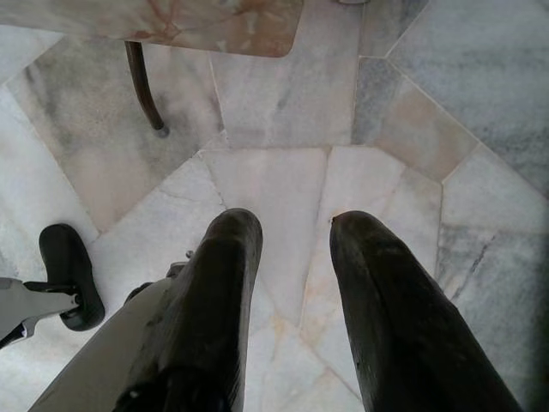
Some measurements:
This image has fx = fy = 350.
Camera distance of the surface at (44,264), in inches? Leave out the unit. 24.6
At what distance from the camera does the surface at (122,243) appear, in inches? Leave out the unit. 24.9
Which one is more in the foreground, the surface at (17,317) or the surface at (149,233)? surface at (17,317)
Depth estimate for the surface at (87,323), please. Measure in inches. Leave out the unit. 23.7
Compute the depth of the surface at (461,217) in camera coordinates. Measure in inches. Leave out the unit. 26.0
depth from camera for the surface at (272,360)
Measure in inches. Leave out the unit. 25.6
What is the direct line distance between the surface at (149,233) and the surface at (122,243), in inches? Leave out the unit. 2.1
